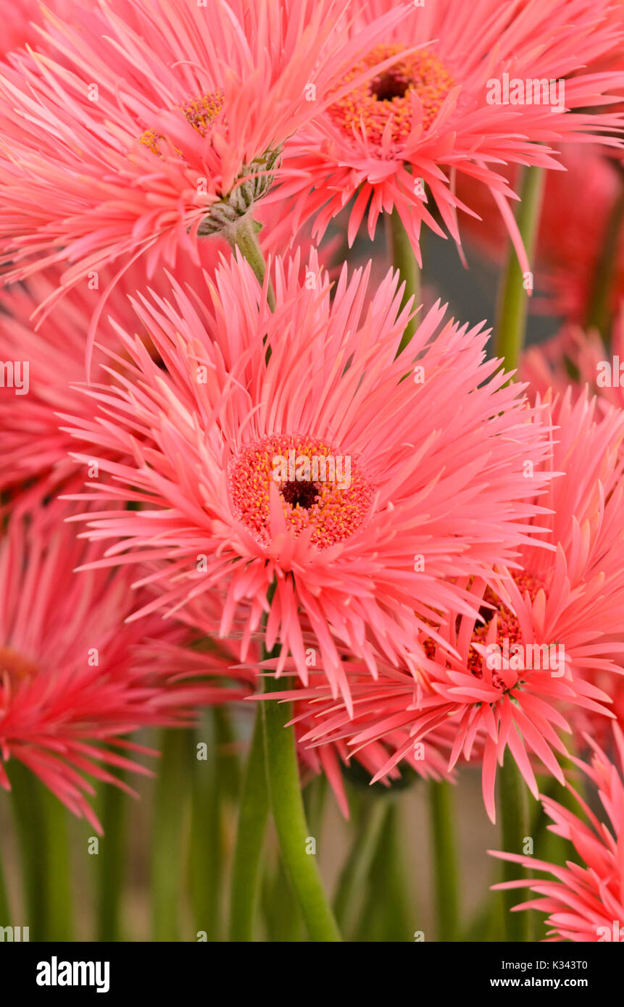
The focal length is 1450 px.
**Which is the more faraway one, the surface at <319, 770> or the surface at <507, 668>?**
the surface at <319, 770>

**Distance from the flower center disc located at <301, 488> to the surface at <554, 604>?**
0.068 metres

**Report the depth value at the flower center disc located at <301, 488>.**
0.339 metres

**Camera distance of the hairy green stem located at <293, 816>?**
0.321 metres

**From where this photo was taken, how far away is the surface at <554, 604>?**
0.307 metres

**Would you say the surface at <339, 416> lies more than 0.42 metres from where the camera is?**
no

